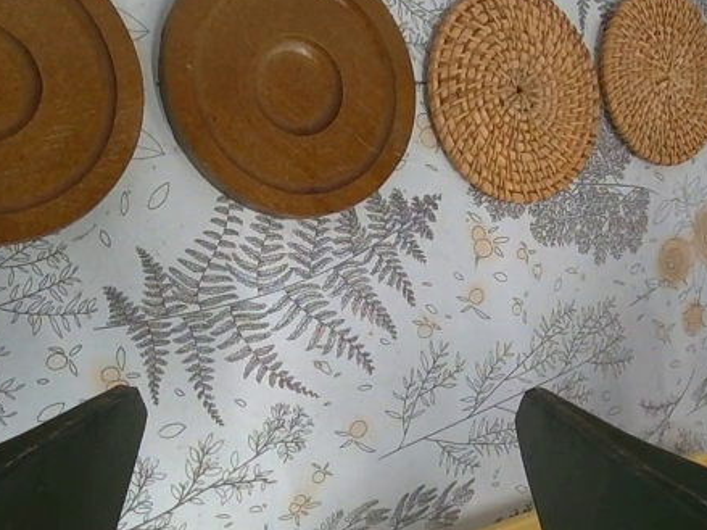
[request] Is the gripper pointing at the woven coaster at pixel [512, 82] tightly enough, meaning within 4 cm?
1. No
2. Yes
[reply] 1.
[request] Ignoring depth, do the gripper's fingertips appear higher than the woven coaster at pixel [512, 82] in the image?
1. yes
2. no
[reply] 2.
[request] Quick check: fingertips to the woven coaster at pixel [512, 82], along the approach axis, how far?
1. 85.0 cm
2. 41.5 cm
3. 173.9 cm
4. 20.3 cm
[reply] 4.
